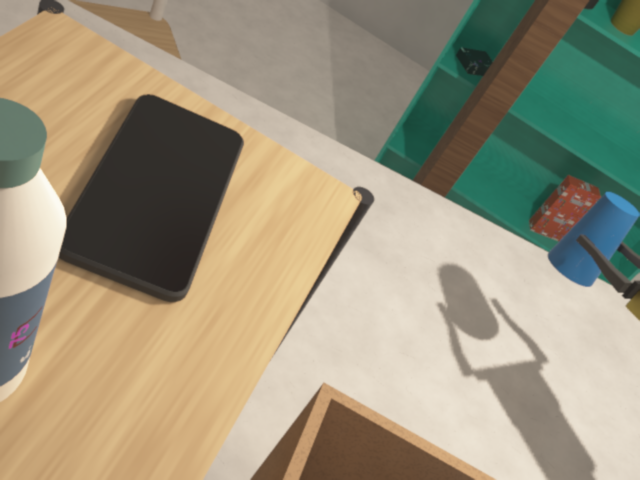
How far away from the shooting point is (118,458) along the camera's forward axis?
0.346 metres

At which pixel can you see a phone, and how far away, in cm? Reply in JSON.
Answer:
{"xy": [153, 199], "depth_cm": 44.5}

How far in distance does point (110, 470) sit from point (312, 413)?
30.8 centimetres

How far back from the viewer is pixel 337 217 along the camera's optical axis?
0.512 meters

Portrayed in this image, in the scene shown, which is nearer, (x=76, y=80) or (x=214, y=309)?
(x=214, y=309)

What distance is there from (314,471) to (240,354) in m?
0.349

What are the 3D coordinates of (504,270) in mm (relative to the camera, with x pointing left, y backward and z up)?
(-287, -1231, -47)

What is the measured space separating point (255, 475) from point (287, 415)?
14.1cm

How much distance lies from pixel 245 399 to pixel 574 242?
67.1 centimetres

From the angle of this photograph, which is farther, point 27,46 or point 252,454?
point 252,454

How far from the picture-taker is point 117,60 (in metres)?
0.527

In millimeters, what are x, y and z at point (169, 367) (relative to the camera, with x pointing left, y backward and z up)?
(74, -387, -62)

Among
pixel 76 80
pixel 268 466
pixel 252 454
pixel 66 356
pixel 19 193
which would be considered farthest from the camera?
pixel 252 454

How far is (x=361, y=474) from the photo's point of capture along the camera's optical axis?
0.703m

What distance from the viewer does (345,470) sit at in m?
0.706

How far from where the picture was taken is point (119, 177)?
44.6 centimetres

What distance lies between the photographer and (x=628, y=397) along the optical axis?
115.1 centimetres

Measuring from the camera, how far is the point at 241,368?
0.404 meters
